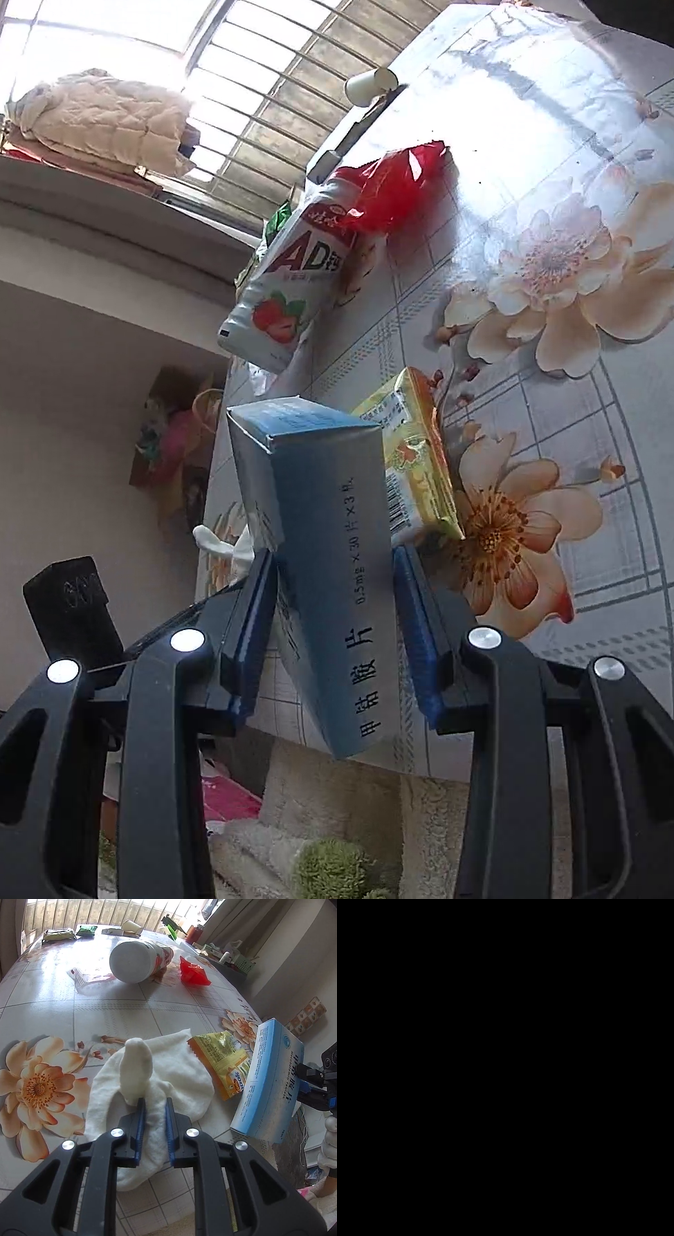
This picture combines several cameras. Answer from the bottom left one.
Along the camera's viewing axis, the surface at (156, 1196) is 10 cm out.
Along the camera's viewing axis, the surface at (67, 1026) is 14 cm out.
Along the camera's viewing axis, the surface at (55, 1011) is 14 cm out.
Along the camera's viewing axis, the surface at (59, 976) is 17 cm out.
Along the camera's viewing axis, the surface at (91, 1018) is 16 cm out.
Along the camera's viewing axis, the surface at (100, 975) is 20 cm out.
